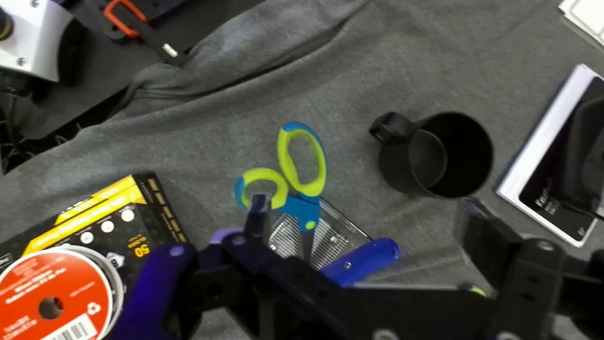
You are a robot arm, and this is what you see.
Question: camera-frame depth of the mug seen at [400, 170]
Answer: 338 millimeters

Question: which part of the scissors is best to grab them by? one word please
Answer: handles

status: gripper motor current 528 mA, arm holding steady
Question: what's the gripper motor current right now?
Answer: 528 mA

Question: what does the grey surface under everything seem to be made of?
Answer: fabric

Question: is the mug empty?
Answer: yes, it looks empty

